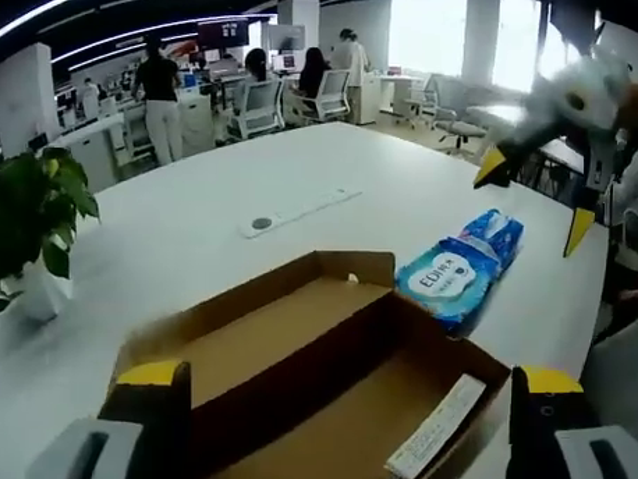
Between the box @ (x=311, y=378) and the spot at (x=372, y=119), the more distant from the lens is the spot at (x=372, y=119).
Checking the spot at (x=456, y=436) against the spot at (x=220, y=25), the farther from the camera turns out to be the spot at (x=220, y=25).
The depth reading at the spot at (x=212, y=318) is 35.5 cm.
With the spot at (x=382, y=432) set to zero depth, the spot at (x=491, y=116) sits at 157.7 cm.
